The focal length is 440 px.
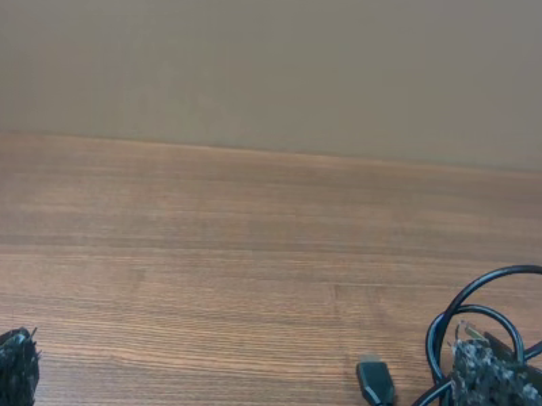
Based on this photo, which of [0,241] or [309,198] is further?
[309,198]

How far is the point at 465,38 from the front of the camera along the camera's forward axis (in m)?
0.555

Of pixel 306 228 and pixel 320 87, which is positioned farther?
pixel 320 87

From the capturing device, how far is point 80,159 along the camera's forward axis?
0.541 m

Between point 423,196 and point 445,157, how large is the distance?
12.4 centimetres

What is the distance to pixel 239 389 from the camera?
28.3 cm

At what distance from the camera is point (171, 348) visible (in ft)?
0.999

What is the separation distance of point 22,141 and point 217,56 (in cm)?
28.2

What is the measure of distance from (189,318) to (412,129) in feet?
1.397

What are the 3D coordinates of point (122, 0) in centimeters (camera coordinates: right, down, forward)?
(-18.0, -24.6, 52.4)

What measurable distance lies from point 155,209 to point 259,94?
0.736ft

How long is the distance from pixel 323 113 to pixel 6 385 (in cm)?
55.5

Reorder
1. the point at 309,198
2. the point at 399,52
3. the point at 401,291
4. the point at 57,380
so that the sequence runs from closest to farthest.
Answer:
the point at 57,380 < the point at 401,291 < the point at 309,198 < the point at 399,52

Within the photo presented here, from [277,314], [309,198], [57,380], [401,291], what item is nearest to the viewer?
[57,380]

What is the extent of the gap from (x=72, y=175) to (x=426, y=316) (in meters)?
0.405

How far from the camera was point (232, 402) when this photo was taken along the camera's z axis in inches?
10.77

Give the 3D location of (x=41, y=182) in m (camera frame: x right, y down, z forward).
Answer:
(-0.258, -0.024, 0.482)

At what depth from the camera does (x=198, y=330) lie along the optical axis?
321 millimetres

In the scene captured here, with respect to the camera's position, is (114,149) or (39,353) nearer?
(39,353)

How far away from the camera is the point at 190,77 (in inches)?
22.52

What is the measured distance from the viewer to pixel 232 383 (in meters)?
0.285

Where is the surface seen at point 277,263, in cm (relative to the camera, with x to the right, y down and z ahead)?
(0.5, 5.5, 40.0)

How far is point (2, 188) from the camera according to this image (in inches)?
18.21
